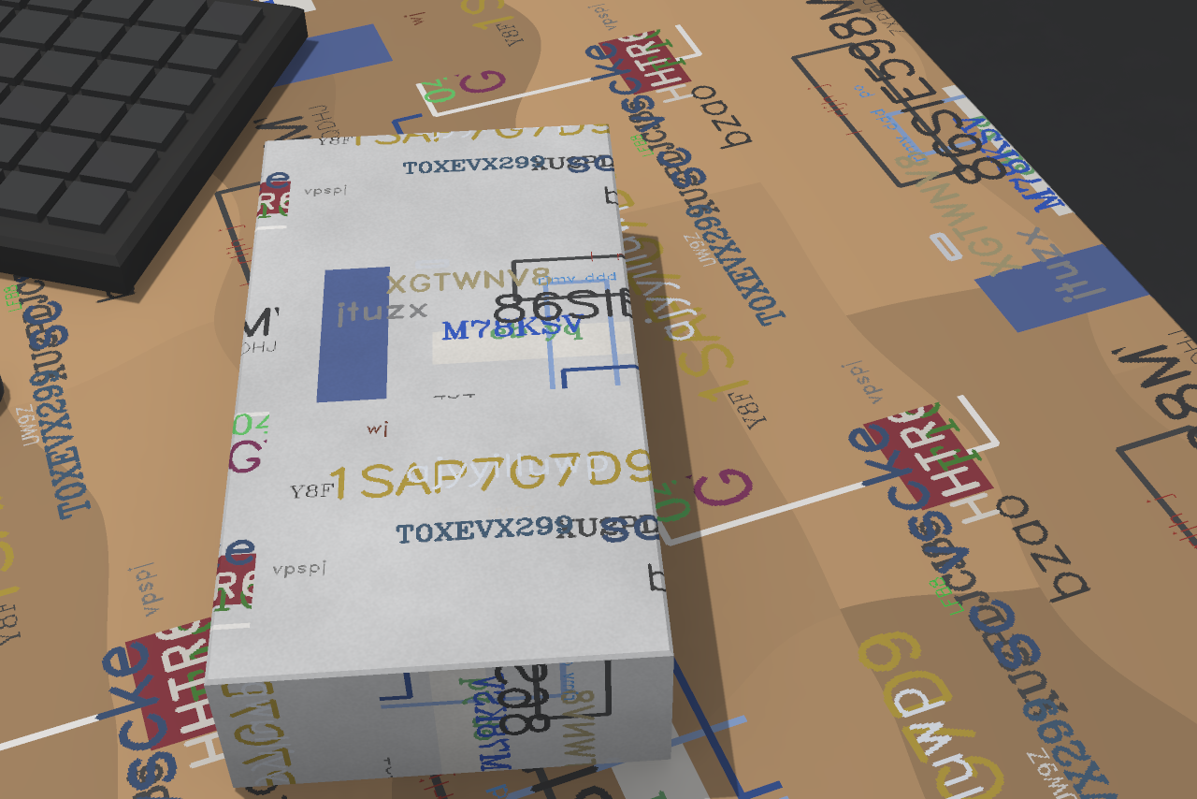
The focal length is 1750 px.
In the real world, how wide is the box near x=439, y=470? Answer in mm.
91 mm
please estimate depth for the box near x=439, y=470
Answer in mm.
379 mm
